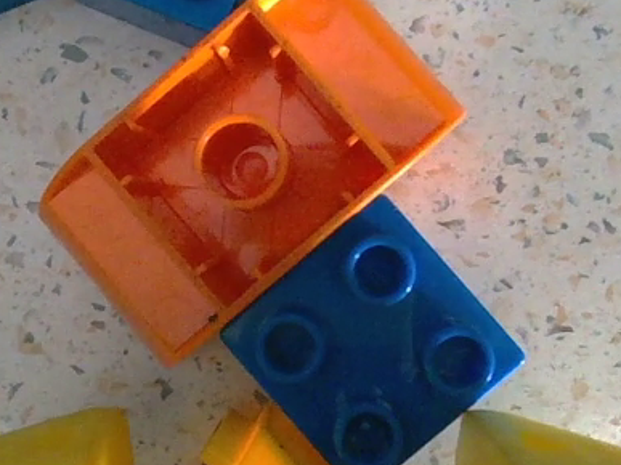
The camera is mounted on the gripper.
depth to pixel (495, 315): 10.8 centimeters
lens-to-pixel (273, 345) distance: 8.9 centimeters
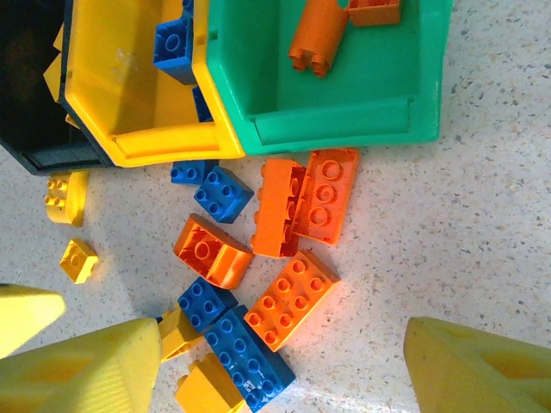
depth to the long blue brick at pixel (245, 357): 22.9 centimeters
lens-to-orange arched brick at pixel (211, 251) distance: 24.7 centimeters
